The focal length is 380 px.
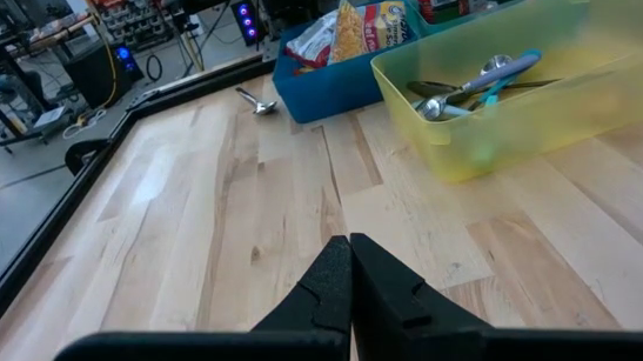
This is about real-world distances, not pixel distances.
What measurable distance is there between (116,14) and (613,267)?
17.072ft

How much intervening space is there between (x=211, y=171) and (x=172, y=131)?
0.675 feet

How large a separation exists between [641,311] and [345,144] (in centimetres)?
29.3

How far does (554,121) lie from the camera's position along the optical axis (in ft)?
1.021

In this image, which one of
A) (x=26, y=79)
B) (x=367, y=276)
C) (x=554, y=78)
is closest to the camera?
(x=367, y=276)

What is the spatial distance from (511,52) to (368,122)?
0.193 m

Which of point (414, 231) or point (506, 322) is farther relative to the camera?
point (414, 231)

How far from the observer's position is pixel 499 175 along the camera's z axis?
0.322 meters

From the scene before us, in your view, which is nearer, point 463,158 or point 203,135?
point 463,158

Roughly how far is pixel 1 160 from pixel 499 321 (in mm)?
5096

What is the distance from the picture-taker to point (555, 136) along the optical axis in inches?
12.59

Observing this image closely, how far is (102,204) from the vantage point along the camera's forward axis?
502mm

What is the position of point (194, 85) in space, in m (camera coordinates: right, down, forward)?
(-0.260, -0.195, 0.771)

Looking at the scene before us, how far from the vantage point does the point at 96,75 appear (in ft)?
13.273

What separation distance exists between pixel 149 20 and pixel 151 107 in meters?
4.542

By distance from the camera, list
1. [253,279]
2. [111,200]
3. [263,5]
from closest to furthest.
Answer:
[253,279] → [111,200] → [263,5]

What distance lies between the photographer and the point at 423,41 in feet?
1.454

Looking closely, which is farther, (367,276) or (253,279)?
(253,279)

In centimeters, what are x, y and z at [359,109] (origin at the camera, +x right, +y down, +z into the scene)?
(4.8, -9.1, 49.2)

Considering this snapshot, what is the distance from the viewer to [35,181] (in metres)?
3.200

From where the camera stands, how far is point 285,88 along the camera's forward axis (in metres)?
0.476

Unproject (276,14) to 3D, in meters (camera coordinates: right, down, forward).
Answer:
(-0.079, -0.290, 0.666)

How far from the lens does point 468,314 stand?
63 millimetres
